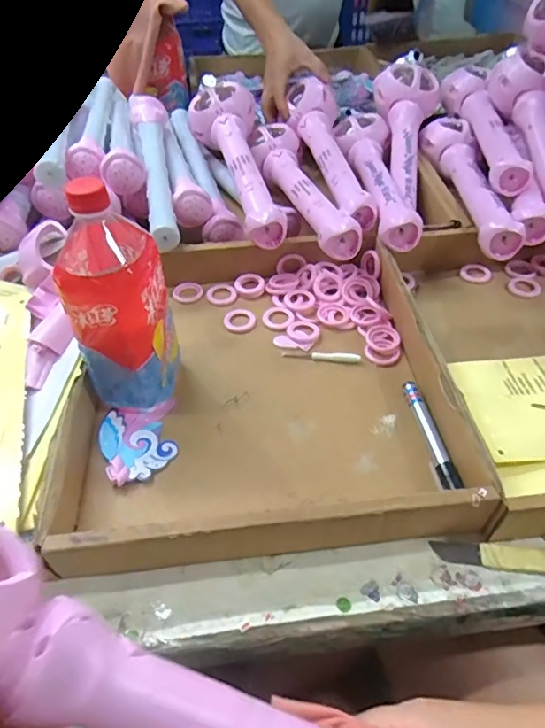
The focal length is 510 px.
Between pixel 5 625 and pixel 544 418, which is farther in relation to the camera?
pixel 544 418

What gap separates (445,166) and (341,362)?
0.385 meters

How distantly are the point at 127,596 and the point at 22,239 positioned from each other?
0.415 meters

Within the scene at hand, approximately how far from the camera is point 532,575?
1.317ft

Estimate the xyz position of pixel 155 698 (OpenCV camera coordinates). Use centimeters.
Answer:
(-5.6, 16.0, 24.5)

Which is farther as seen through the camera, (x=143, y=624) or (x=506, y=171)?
(x=506, y=171)

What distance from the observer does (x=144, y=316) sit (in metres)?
0.435

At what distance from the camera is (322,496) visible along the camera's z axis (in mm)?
446

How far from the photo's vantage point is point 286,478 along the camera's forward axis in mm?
459

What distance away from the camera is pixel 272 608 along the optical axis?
15.30 inches

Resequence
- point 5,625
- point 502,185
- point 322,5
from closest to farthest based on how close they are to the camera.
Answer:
point 5,625 → point 502,185 → point 322,5

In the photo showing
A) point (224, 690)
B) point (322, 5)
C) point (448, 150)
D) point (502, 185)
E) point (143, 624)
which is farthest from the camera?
point (322, 5)

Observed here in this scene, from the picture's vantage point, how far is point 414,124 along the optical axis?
759 millimetres

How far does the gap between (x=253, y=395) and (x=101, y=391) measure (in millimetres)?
151

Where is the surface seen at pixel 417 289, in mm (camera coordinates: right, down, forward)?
(178, -92, 632)

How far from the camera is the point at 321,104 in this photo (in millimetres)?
778

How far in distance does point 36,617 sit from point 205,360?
13.66 inches

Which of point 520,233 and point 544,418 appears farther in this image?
point 520,233

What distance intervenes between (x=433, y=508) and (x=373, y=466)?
8.7 centimetres

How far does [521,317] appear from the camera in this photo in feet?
1.965

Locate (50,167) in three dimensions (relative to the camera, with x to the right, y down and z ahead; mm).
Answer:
(-253, -224, 585)

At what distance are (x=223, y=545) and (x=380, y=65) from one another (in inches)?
39.54

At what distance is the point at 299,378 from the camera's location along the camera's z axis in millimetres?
541
